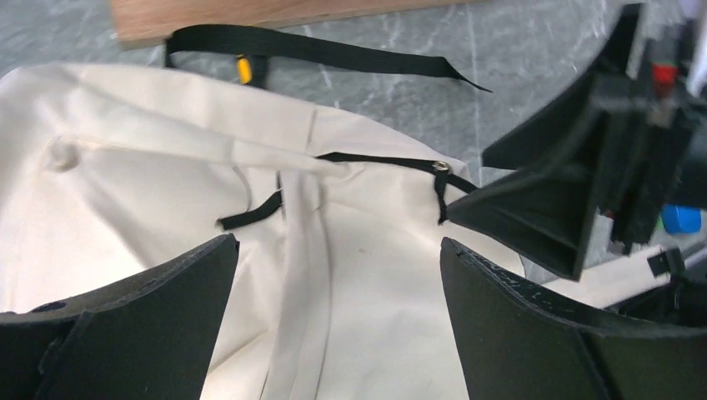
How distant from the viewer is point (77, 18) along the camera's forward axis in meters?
0.332

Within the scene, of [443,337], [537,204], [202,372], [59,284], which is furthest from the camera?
[443,337]

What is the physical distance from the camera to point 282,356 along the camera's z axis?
8.20 inches

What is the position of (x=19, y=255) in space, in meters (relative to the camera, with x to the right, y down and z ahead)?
(-0.196, 0.031, 0.209)

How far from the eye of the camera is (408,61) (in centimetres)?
41.4

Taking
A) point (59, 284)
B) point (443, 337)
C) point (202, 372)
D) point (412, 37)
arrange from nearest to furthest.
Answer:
point (202, 372), point (59, 284), point (443, 337), point (412, 37)

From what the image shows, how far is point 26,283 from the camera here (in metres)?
0.208

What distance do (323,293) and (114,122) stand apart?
0.185m

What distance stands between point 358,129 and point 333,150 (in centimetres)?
3.0

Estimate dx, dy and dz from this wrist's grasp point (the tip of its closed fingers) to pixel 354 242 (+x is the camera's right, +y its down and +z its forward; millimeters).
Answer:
(8, 13, 130)

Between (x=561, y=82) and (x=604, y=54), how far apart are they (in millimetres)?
324

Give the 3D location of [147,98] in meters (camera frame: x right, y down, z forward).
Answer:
(-0.152, -0.077, 0.264)

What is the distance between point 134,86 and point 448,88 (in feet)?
1.050

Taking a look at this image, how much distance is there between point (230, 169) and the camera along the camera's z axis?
0.893 ft

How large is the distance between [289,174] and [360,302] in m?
0.103

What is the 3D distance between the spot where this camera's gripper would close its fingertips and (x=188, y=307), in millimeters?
62

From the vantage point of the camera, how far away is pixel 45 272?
0.208 meters

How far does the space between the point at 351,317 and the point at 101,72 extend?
244 mm

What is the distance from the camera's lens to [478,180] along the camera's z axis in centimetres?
41.2

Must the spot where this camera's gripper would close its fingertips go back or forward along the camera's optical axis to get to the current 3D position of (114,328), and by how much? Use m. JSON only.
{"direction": "back", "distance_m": 0.077}

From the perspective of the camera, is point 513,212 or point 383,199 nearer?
point 513,212

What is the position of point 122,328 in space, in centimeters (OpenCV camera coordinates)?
(-4.8, 2.7, 7.5)

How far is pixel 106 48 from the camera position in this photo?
0.334m

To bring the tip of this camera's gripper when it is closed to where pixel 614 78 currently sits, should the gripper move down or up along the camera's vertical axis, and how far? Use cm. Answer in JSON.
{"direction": "up", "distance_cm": 6.3}

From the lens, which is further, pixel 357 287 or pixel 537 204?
pixel 357 287

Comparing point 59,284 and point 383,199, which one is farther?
point 383,199

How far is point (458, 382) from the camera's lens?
27.2 centimetres
